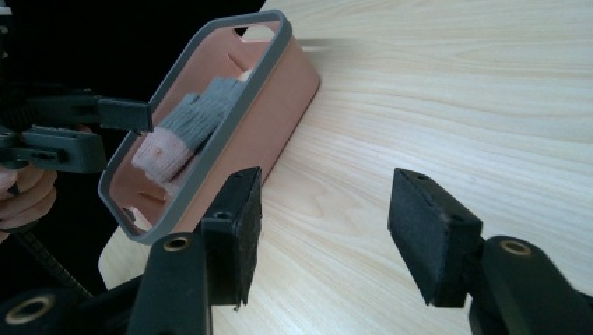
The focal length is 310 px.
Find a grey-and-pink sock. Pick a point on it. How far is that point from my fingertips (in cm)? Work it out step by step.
Where the fingertips would meet: pixel (320, 185), depth ≈ 11.2 cm
Grey-and-pink sock: pixel (186, 129), depth ≈ 34.4 cm
Forward = object depth - fingertip depth = 34.4 - 11.2 = 23.2 cm
Right of the fingertips ≈ -13.3 cm
Down from the fingertips ≈ -5.0 cm
Total distance = √(forward² + right² + down²) = √(23.2² + (-13.3)² + (-5.0)²) = 27.2 cm
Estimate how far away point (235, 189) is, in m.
0.087
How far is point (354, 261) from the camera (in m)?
0.242
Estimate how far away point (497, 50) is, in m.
0.250
